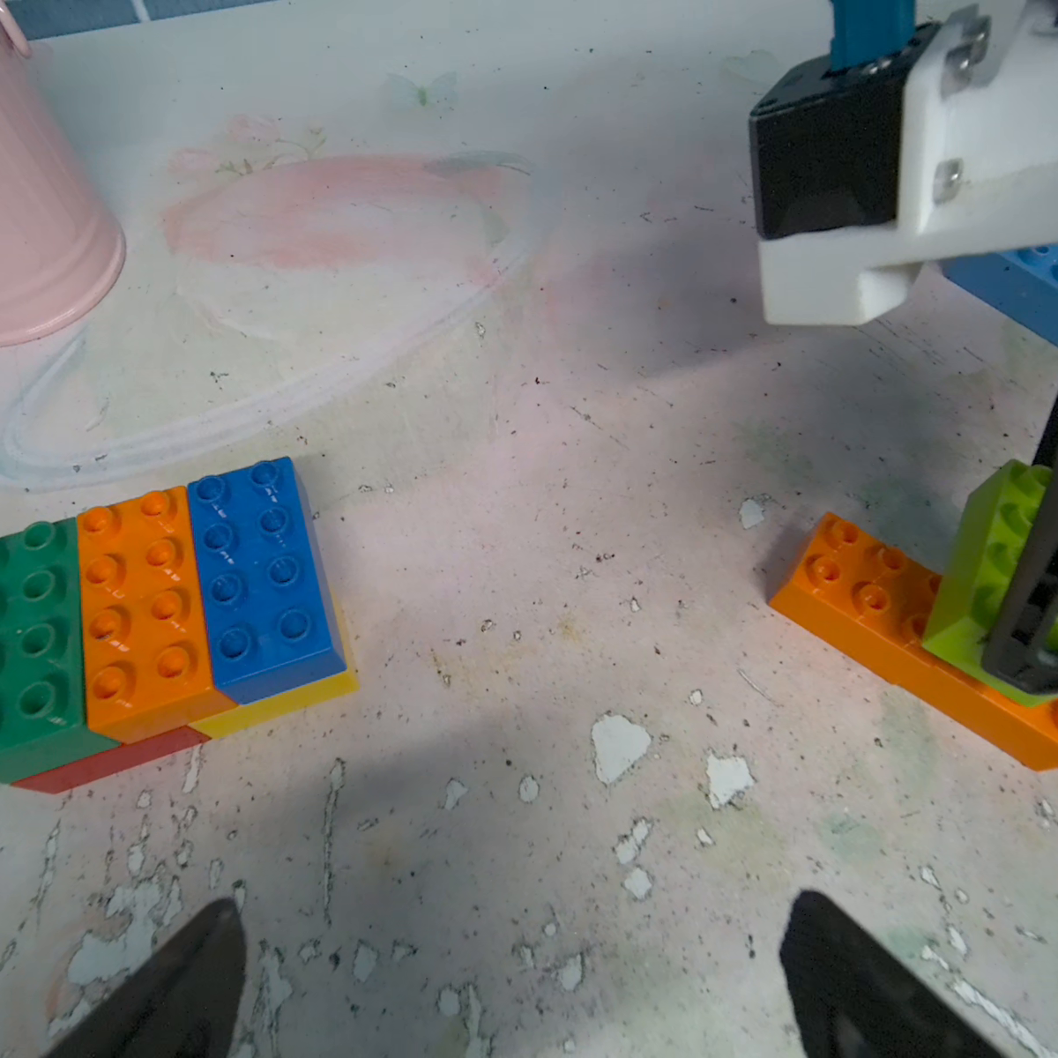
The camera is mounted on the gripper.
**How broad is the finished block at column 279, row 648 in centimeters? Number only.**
3.2

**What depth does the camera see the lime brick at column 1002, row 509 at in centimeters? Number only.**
16.8

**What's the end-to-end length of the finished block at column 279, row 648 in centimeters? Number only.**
6.5

